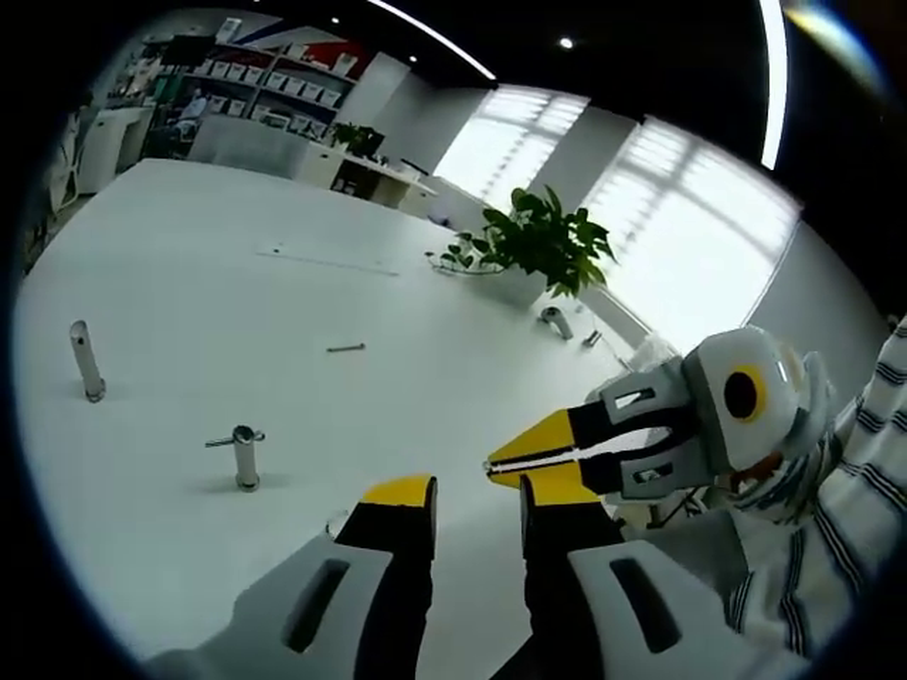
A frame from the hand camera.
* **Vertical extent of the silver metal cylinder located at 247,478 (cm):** 6.4
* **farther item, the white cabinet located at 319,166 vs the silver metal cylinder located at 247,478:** white cabinet
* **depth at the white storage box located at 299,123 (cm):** 301.5
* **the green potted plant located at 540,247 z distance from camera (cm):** 78.1
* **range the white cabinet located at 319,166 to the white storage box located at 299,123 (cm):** 232.1
